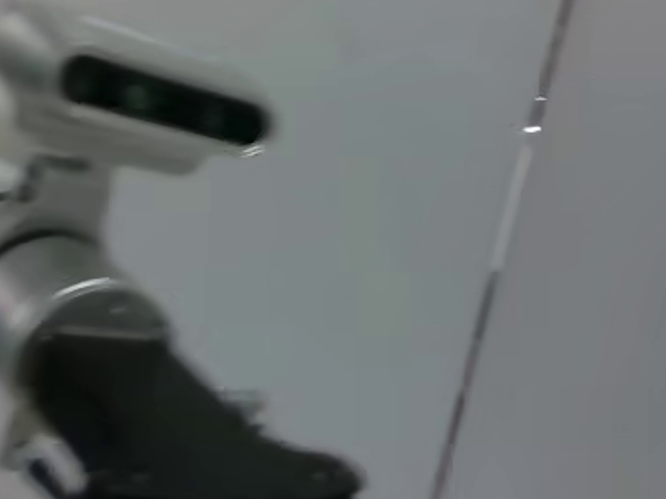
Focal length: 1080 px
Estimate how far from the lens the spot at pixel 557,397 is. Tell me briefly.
Roughly 802mm.

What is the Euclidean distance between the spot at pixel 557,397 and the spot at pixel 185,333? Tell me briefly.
They're about 282mm apart.

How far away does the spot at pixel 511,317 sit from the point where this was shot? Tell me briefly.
About 876mm from the camera.

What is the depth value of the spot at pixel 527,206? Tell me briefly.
Its depth is about 892mm.

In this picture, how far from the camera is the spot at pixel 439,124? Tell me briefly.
Close to 876mm.

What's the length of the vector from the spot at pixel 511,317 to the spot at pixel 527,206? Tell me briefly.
They're about 94mm apart.

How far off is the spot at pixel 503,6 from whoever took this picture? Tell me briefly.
Around 886mm.

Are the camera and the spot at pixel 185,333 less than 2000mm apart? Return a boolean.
True

